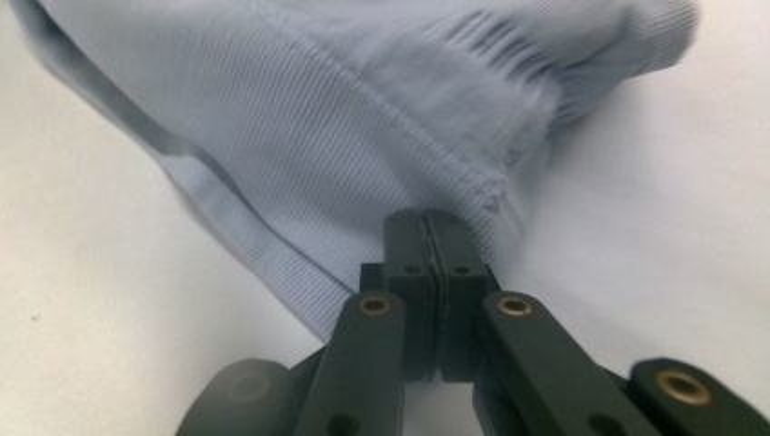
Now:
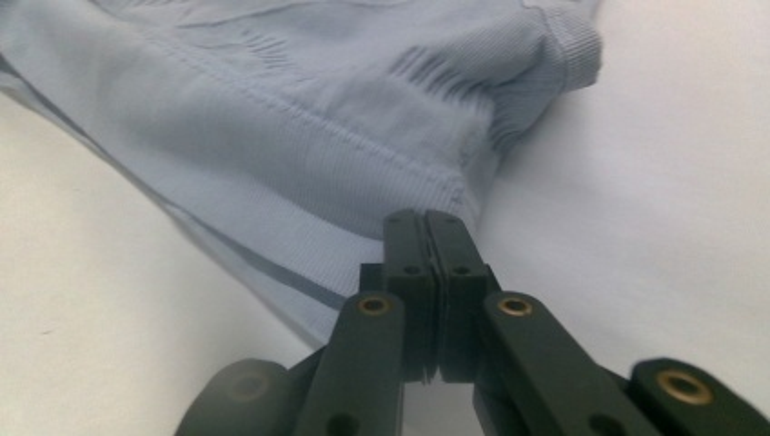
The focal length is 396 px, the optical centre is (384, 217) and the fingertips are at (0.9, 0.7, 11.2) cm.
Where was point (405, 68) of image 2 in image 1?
[467, 33]
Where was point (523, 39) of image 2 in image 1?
[607, 6]
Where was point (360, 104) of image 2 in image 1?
[405, 70]
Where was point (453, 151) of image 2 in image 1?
[499, 148]
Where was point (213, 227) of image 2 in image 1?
[224, 203]
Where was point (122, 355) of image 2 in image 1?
[122, 348]
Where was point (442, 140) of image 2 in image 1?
[490, 135]
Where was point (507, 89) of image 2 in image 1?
[577, 72]
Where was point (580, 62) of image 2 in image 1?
[670, 37]
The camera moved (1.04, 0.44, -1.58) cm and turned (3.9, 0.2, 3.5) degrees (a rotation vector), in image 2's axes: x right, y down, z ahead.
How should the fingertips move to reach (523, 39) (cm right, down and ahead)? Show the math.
Same point in image 1: (607, 6)
Lens distortion: small
Corrected for the turn = (607, 6) rotated by (-3.9, -0.2, -3.5) degrees = (586, 27)
Disparity in x = 586 - 523 = 63 px
Pixels from centre = 586 - 384 = 202 px
Depth = (focal length * move right - pixels from centre * move ahead) / disparity = (396 * 1.04 - 202 * (-1.58)) / 63 = (411.84 - (-319.16)) / 63 = 731 / 63 = 11.6 cm
Right of the camera = (x - centre x) * depth / focal length = (523 - 384) * 11.6 / 396 = 4.1 cm
Down from the camera = (y - centre y) * depth / focal length = (39 - 217) * 11.6 / 396 = -5.2 cm
From the fingertips = (right, down, depth) - fingertips = (4.1, -5.2, 11.6) - (0.9, 0.7, 11.2) = (3.2, -5.9, 0.4) cm
If I closed now, would that point be between the fingertips? no
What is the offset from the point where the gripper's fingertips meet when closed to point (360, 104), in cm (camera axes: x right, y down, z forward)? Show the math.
Same point in image 1: (405, 70)
Lens distortion: small
Corrected for the turn = (405, 70) rotated by (-3.9, -0.2, -3.5) degrees = (395, 99)
Disparity in x = 395 - 360 = 35 px
Pixels from centre = 395 - 384 = 11 px
Depth = (focal length * move right - pixels from centre * move ahead) / disparity = (396 * 1.04 - 11 * (-1.58)) / 35 = (411.84 - (-17.38)) / 35 = 429.22 / 35 = 12.3 cm
Right of the camera = (x - centre x) * depth / focal length = (360 - 384) * 12.3 / 396 = -0.7 cm
Down from the camera = (y - centre y) * depth / focal length = (104 - 217) * 12.3 / 396 = -3.5 cm
From the fingertips = (right, down, depth) - fingertips = (-0.7, -3.5, 12.3) - (0.9, 0.7, 11.2) = (-1.6, -4.2, 1.1) cm
If I closed now, would that point be between the fingertips? no
